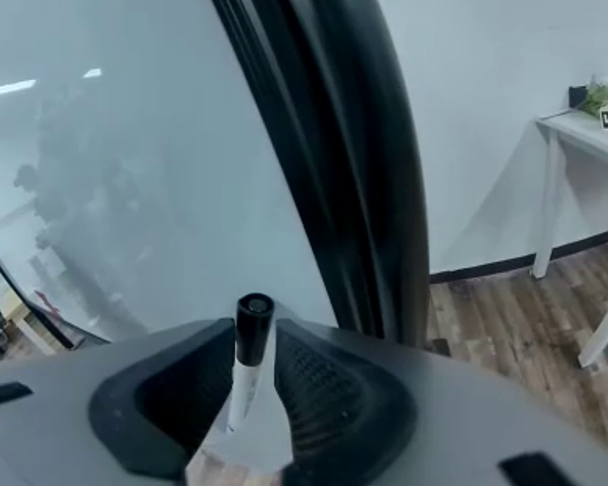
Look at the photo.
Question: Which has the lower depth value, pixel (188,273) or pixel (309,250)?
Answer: Pixel (309,250)

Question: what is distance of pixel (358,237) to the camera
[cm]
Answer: 8.3 centimeters

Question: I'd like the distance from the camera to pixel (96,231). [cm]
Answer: 12.4 centimeters

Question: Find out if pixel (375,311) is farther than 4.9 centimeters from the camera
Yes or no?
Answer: Yes

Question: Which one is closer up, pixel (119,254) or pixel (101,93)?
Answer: Pixel (101,93)

